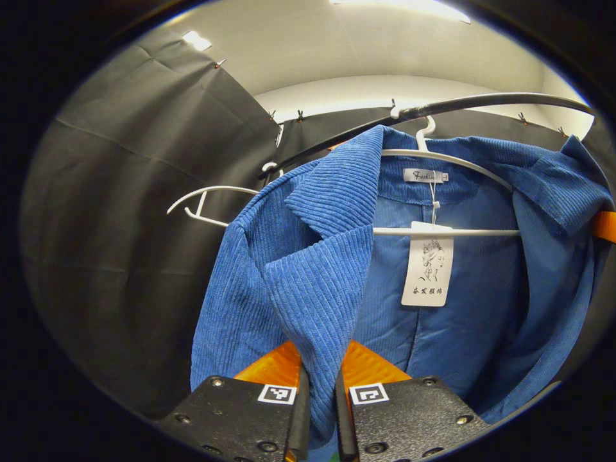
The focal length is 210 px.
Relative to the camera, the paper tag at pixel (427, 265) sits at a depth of 172 mm.
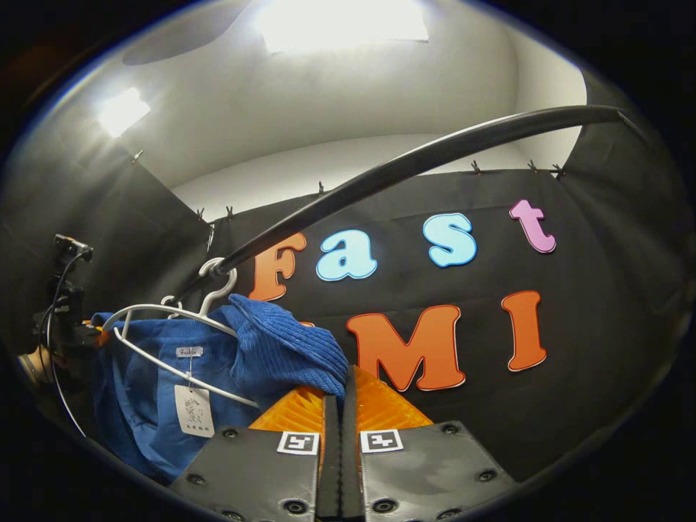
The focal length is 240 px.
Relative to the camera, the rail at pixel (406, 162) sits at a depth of 131 mm.
